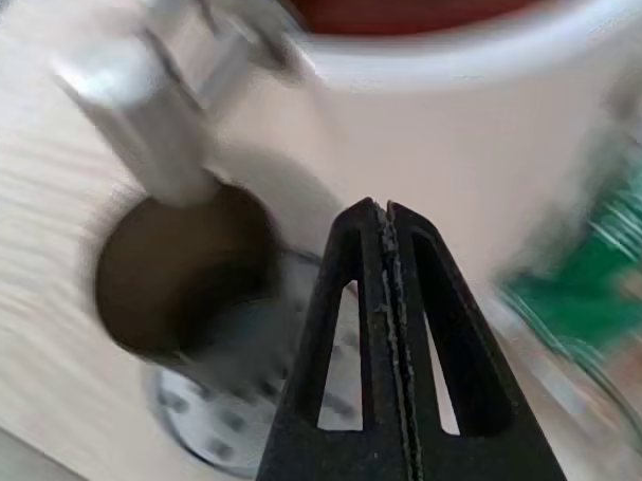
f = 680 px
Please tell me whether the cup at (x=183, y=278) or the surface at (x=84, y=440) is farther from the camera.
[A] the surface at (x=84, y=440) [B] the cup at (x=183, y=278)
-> A
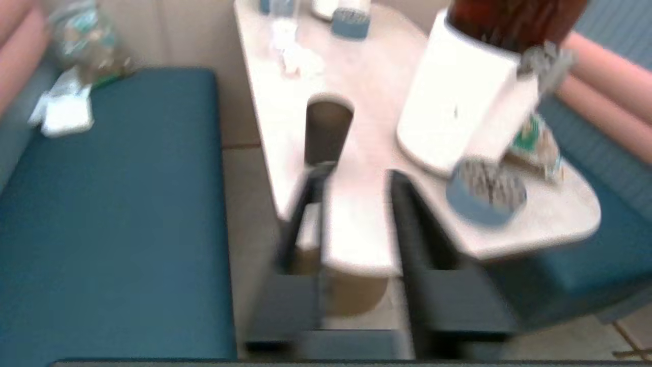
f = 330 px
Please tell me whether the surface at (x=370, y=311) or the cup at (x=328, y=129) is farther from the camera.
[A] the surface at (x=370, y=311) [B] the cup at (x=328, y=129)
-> A
